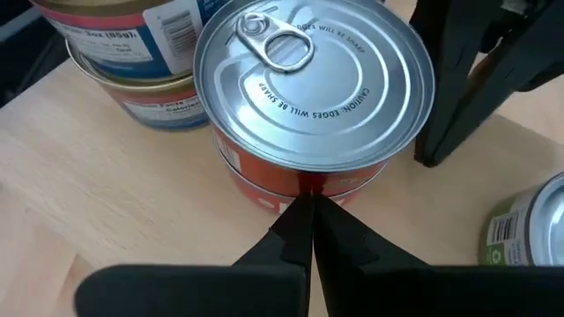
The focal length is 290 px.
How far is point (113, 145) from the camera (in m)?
0.161
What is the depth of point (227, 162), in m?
0.115
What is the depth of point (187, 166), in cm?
15.6
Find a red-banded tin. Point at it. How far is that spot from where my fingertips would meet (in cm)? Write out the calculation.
Where the fingertips would meet: at (310, 211), depth ≈ 11.0 cm
Red-banded tin: at (313, 98), depth ≈ 9.4 cm
Ahead = object depth − fingertip depth = 9.4 − 11.0 = -1.6 cm
Right of the fingertips ≈ -0.1 cm
Down from the fingertips ≈ -4.0 cm
Distance = √(ahead² + right² + down²) = √((-1.6)² + (-0.1)² + (-4.0)²) = 4.3 cm
